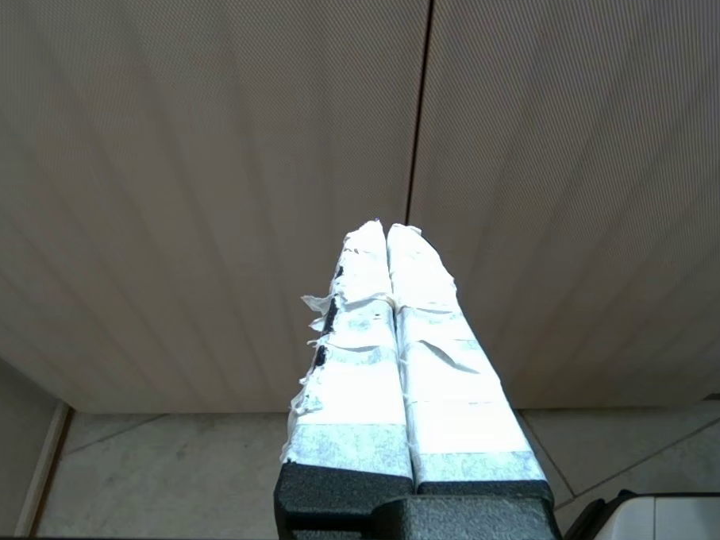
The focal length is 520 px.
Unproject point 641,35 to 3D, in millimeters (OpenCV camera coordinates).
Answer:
(136, -114, 254)

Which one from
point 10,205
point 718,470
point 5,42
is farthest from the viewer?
point 718,470

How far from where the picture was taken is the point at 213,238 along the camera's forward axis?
14.93 inches

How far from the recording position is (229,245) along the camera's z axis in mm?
387

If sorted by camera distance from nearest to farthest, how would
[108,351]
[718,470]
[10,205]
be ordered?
1. [10,205]
2. [108,351]
3. [718,470]

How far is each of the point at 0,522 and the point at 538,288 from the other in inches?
26.89

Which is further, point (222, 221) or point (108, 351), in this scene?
point (108, 351)

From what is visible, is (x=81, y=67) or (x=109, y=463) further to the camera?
(x=109, y=463)

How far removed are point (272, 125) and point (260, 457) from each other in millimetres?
565

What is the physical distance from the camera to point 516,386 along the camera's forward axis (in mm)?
647

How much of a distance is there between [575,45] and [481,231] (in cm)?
14.8

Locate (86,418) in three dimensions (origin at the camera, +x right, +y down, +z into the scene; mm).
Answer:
(-414, 225, 761)

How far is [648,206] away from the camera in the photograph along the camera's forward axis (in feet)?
1.189

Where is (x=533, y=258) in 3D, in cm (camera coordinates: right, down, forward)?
(13.6, -0.9, 41.1)

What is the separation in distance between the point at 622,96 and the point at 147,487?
72.5 cm

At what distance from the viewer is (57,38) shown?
9.72 inches

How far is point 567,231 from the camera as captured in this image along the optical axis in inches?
15.05

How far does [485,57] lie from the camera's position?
0.261 m

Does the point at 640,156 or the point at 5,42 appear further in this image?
the point at 640,156

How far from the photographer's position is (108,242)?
1.252 ft

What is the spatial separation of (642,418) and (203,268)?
67.7 centimetres

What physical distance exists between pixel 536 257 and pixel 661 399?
0.436 metres

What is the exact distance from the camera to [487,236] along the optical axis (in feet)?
1.262
